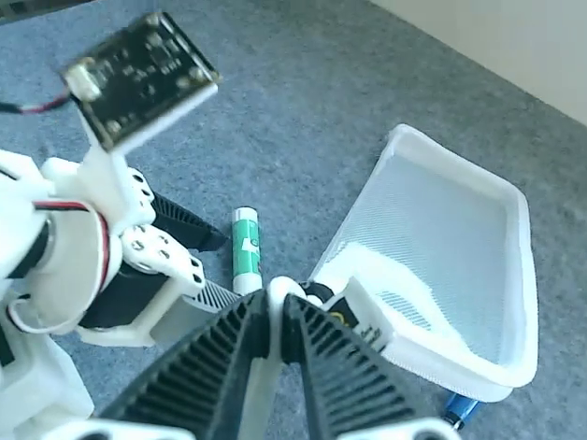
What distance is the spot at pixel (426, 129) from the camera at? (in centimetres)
41.9 cm
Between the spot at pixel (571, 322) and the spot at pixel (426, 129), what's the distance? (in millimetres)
216 mm
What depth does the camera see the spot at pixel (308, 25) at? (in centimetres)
54.6 cm
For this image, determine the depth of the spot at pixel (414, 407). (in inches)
3.2 in
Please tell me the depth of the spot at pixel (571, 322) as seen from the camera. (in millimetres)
291 mm
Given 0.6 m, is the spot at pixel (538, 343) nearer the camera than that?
yes
